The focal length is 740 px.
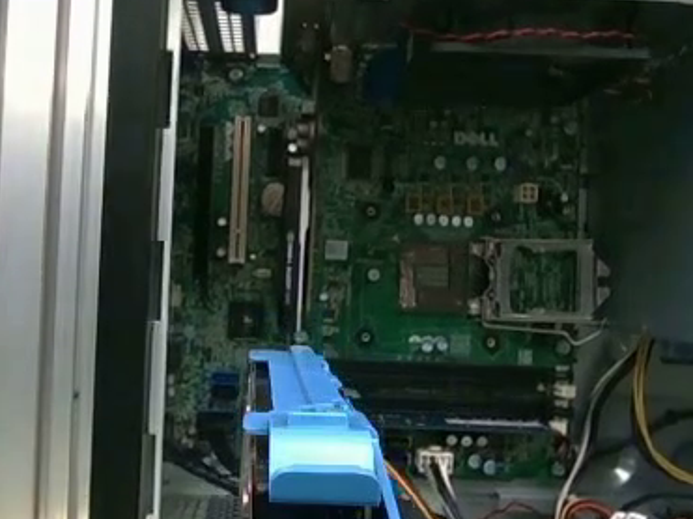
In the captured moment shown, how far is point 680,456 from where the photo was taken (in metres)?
0.471

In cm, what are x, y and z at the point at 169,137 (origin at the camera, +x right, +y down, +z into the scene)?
(-7.0, -4.8, 28.6)

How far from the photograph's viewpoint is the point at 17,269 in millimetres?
441

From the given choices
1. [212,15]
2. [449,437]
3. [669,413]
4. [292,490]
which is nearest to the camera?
[292,490]

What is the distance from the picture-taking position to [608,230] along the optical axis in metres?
0.438

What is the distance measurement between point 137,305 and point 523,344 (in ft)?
0.839

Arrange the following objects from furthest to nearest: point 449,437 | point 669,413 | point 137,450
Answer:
point 669,413
point 449,437
point 137,450

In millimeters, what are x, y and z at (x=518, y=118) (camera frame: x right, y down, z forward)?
(101, -84, 456)

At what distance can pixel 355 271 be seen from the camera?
44.4 centimetres

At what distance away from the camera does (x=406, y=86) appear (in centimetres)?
37.7

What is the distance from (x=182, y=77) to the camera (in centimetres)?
43.3

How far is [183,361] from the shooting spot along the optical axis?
0.431 m

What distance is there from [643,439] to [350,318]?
6.91 inches

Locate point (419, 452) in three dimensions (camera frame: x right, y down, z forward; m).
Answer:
(0.040, 0.110, 0.430)

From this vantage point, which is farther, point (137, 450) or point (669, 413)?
point (669, 413)

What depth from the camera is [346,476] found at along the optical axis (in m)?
0.123

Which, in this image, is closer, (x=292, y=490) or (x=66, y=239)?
(x=292, y=490)

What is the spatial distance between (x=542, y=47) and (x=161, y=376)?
0.202m

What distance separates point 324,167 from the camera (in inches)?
17.46

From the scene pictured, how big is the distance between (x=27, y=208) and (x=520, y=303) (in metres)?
0.305

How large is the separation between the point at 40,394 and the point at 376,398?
20.6cm

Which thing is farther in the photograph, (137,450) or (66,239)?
(66,239)

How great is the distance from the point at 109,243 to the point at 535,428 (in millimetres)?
275
